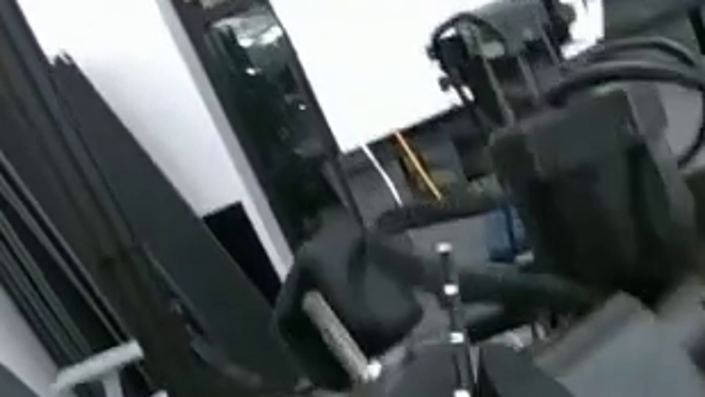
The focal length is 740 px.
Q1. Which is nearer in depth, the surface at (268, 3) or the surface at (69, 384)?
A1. Pretty sure it's the surface at (69, 384).

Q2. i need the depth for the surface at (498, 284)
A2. That's 24cm.

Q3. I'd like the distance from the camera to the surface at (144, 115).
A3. Depth: 352cm.

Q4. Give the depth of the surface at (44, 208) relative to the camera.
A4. Roughly 279cm from the viewpoint.

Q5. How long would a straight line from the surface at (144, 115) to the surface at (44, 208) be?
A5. I'd say 86cm.

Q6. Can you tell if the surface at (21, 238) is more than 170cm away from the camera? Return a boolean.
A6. true

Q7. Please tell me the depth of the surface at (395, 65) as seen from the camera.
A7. Roughly 301cm.

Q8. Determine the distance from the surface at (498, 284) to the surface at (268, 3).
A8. About 302cm, straight-line.

